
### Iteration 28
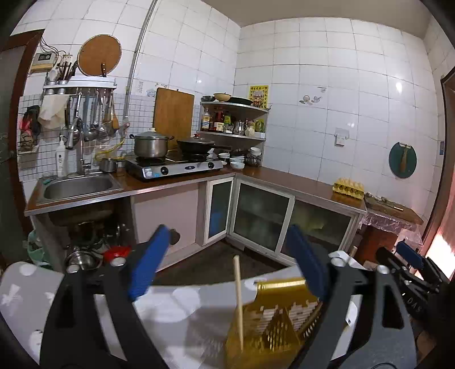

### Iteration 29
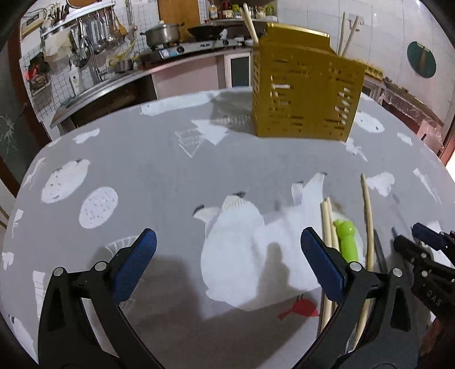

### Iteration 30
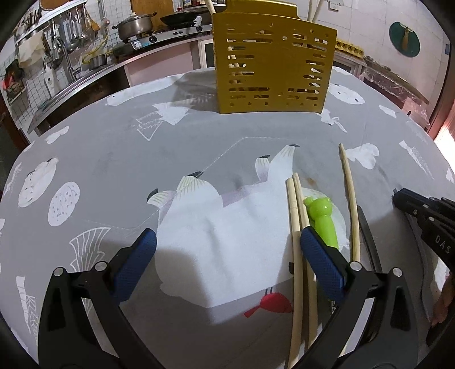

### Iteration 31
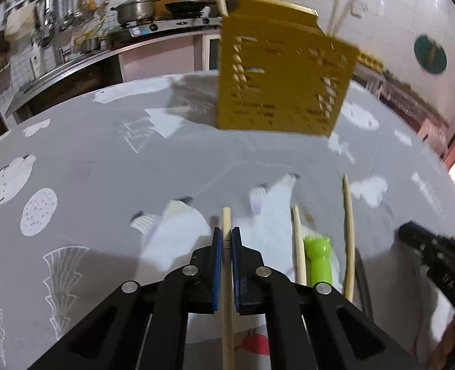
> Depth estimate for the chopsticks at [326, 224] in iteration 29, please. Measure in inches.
The camera is 5.6 in from the chopsticks at [326, 224] in iteration 29.
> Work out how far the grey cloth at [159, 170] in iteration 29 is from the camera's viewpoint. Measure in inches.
About 7.9 in.
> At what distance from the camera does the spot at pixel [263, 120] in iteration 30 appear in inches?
It's roughly 8.0 in from the lens.
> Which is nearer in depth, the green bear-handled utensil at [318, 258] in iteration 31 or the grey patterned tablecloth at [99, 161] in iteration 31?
Should be the green bear-handled utensil.
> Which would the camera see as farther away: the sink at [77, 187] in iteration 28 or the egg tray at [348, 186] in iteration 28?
the egg tray
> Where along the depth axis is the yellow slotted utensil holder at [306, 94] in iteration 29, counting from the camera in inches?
It's 7.4 in away.
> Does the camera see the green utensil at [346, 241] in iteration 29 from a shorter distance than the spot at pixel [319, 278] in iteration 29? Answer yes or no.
No
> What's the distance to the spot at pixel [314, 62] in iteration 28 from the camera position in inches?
The camera is 54.8 in from the spot at pixel [314, 62] in iteration 28.
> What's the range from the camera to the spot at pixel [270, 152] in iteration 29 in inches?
That's 8.4 in.
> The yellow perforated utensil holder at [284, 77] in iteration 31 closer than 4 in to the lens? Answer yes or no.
No
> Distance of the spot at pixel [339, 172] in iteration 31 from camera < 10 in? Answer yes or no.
Yes
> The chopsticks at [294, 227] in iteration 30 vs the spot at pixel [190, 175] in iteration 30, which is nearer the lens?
The chopsticks at [294, 227] in iteration 30 is nearer.
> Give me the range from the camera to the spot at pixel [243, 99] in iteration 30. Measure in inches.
The spot at pixel [243, 99] in iteration 30 sits about 8.0 in away.
